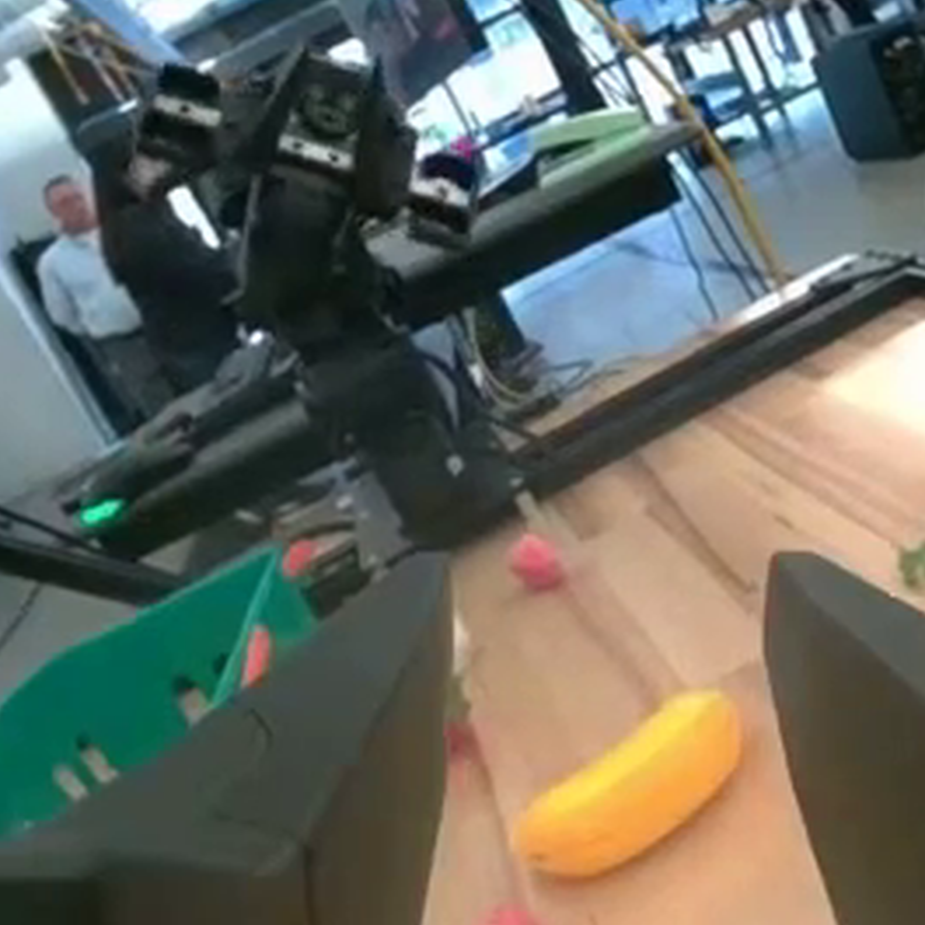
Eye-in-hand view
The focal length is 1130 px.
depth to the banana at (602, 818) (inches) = 15.2
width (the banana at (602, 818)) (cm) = 3.2
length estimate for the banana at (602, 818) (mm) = 89
